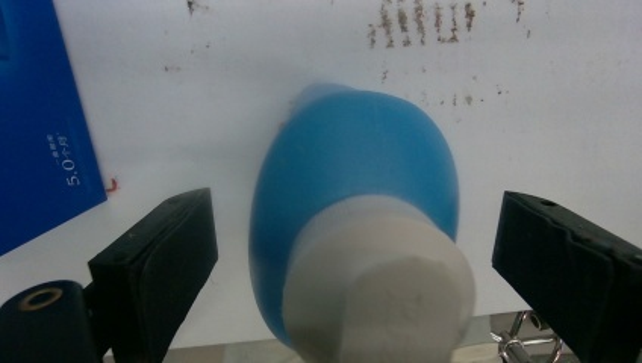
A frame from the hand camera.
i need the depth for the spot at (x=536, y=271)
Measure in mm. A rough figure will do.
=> 81
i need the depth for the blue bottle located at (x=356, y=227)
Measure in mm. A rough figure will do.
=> 51
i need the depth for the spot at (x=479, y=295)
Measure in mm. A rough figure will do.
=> 276
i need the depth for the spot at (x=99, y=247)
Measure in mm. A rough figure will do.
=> 247
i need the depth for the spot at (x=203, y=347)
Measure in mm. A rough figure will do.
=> 290
